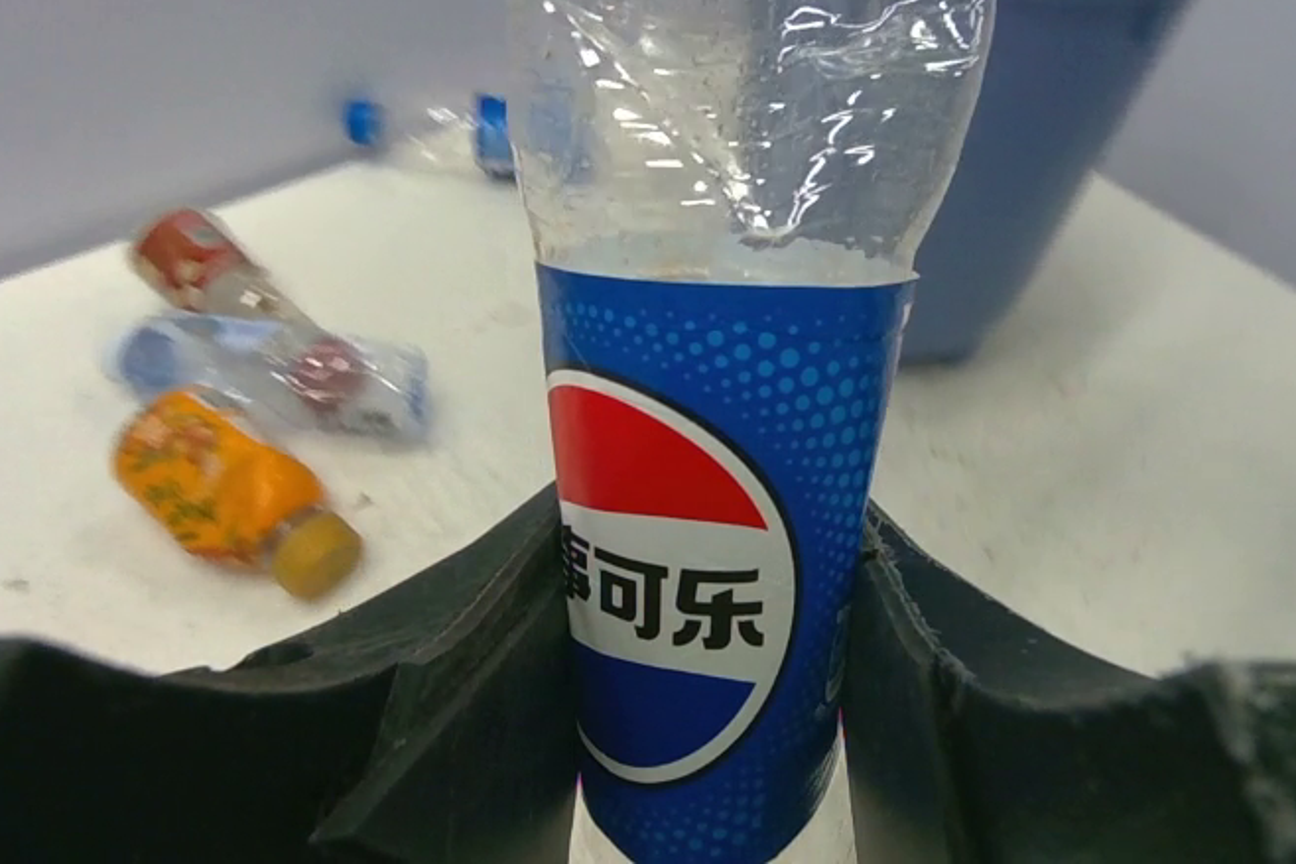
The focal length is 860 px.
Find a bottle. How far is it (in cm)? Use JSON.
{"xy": [306, 376], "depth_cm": 45.6}
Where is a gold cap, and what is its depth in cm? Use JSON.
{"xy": [318, 550], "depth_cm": 39.6}
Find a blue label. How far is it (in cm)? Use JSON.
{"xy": [717, 382], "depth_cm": 9.2}
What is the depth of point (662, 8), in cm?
8.7
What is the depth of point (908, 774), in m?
0.08
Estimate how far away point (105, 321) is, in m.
0.51
